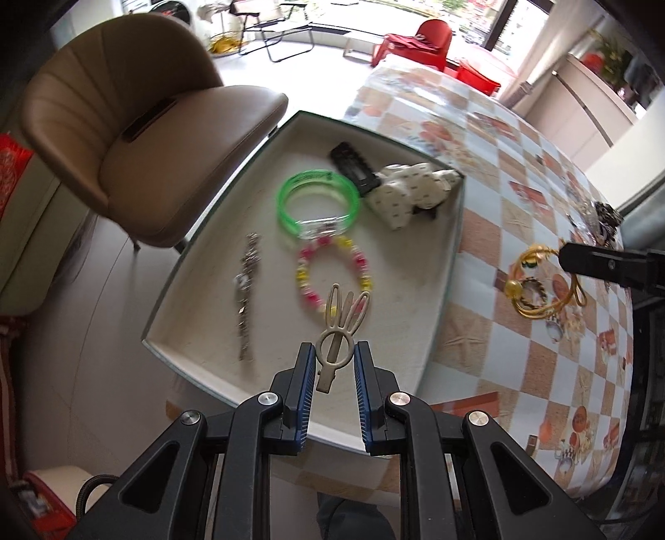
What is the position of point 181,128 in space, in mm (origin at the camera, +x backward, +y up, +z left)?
(-431, 357, 352)

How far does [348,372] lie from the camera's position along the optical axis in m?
0.20

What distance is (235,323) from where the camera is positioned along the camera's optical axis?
0.20 meters

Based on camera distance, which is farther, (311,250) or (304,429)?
(311,250)

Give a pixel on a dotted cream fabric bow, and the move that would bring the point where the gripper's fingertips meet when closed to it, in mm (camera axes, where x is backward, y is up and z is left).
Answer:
(412, 193), offset (-87, 117, -70)

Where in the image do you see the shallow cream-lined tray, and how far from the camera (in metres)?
[200,299], 0.206 metres

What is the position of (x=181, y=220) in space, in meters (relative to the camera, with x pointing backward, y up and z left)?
(-0.386, 0.113, 0.274)

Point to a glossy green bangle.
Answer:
(318,204)

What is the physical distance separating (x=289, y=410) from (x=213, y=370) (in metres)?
0.15

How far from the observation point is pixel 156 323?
6.66 inches

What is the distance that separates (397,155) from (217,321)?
0.26 m

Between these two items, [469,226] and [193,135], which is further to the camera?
[193,135]

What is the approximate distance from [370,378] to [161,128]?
27.00 inches

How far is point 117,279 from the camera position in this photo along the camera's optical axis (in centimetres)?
74.2

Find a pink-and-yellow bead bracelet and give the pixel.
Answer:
(333, 274)

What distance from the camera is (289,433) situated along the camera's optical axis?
2.75 inches

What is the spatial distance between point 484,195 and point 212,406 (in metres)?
0.40

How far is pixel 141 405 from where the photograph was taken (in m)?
0.63

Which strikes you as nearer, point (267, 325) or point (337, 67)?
point (267, 325)

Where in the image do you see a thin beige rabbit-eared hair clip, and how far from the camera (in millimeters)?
[339, 328], 135 millimeters

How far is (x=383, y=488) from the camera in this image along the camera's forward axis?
170 mm

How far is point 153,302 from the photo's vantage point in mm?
745

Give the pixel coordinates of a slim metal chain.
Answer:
(247,291)
